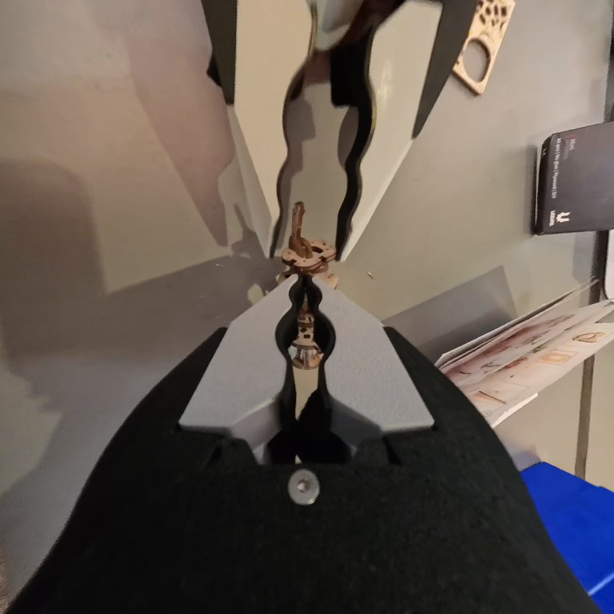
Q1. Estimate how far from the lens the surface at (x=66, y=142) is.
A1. Its depth is about 15.2 centimetres.

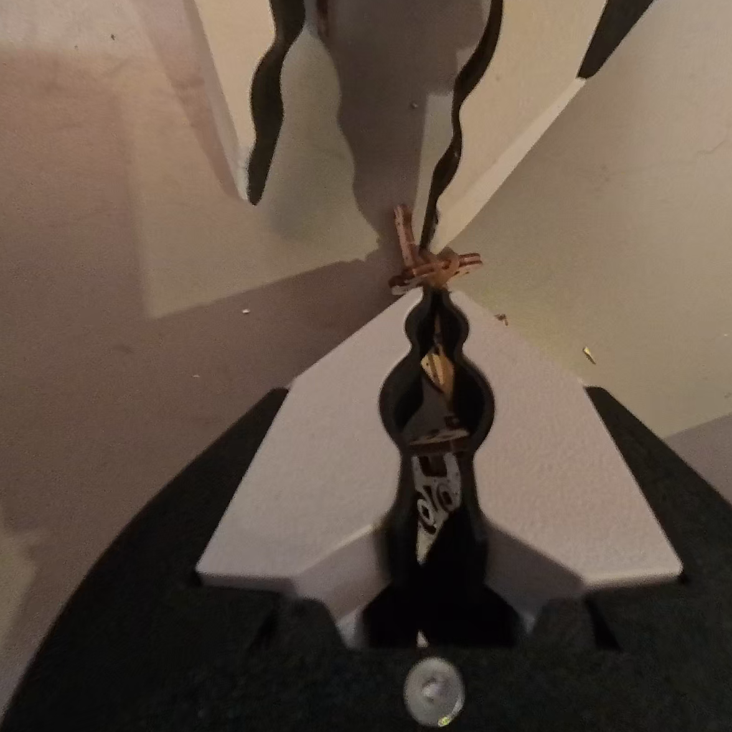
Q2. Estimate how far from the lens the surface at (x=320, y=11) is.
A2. Its depth is about 15.5 centimetres.

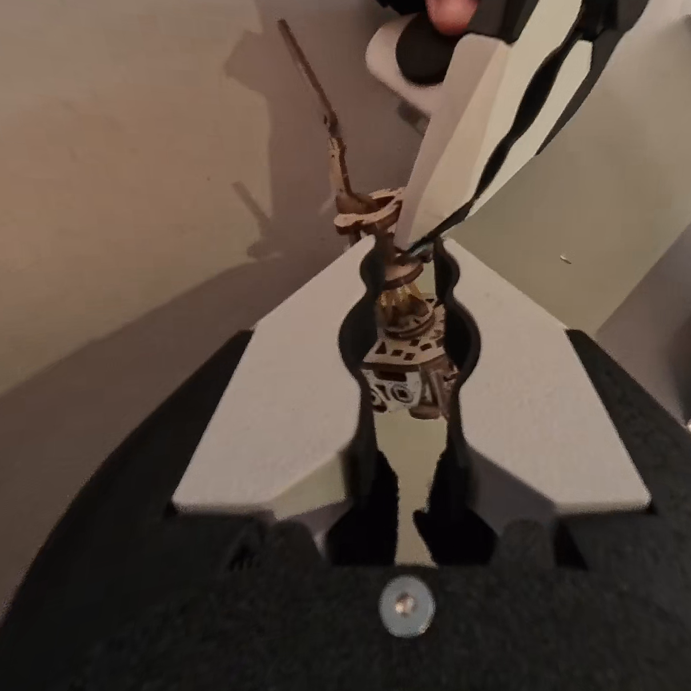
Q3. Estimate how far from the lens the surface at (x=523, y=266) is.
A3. Its depth is about 22.7 centimetres.

